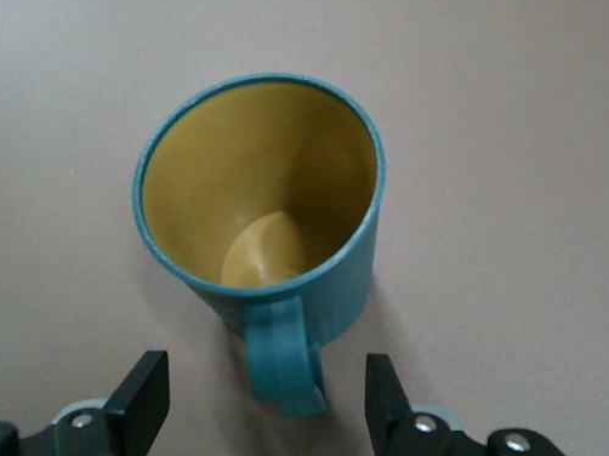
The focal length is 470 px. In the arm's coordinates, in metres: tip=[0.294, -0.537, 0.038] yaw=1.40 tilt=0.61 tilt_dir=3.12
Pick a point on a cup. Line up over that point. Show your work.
Cup: at (257, 207)
Going straight down, the gripper lands at: (266, 389)
Error right in the image ≈ -0.012 m
Error up in the image ≈ 0.091 m
Image right, in the arm's axes = (cos(yaw), sin(yaw)) = (cos(1.40), sin(1.40)) = (0.170, 0.985)
Image up, in the arm's axes = (-sin(yaw), cos(yaw)) = (-0.985, 0.170)
Move = error right × image right + error up × image up = -0.012 × (0.170, 0.985) + 0.091 × (-0.985, 0.170) = (-0.092, 0.004) m
Goal = tip + move = (0.294, -0.537) + (-0.092, 0.004) = (0.202, -0.533) m
Distance to move = √((-0.092)² + 0.004²) = 0.092 m
Lined up before the move (within 0.02 m)? 0.092 ≥ 0.02, so no
